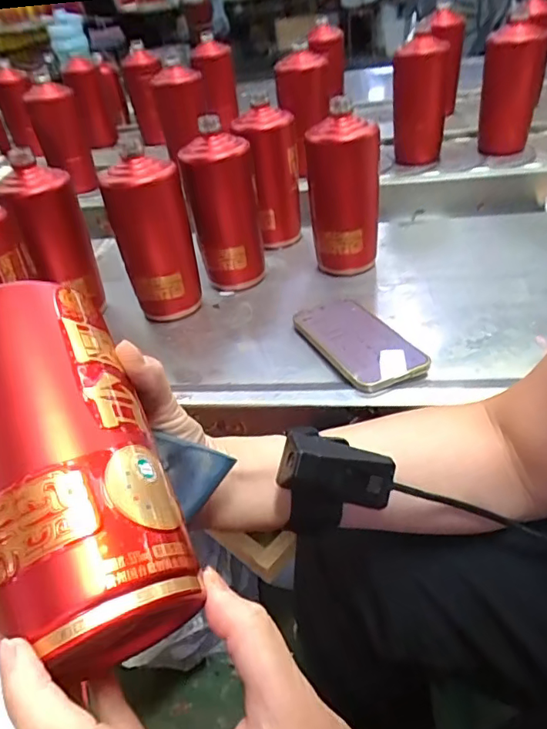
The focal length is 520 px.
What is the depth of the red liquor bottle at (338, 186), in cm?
62.4
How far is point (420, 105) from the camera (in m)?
0.808
